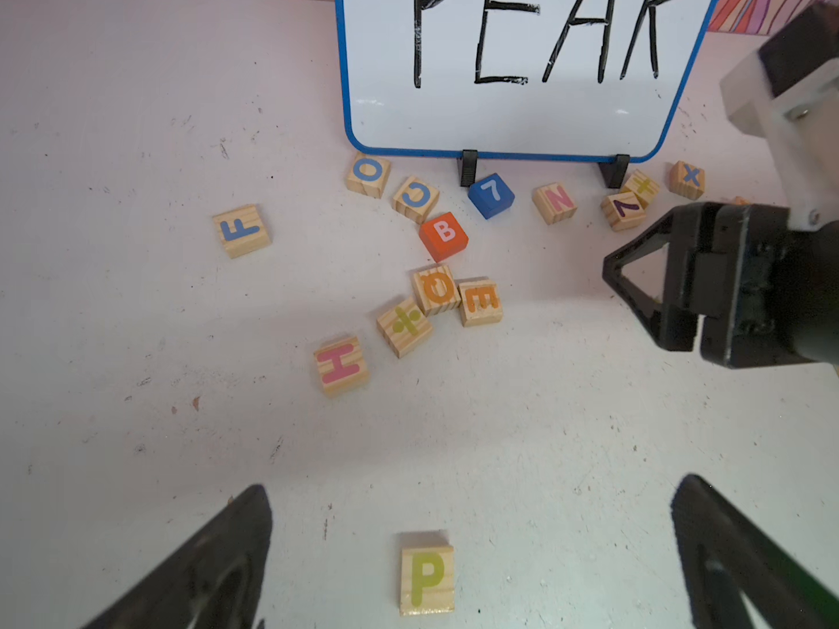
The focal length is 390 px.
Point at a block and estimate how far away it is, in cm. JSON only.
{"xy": [426, 562], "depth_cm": 21.7}
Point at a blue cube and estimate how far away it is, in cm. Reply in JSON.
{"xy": [491, 195], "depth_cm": 33.6}
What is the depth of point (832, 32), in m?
0.167
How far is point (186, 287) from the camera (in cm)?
27.1
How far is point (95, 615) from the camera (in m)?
0.195
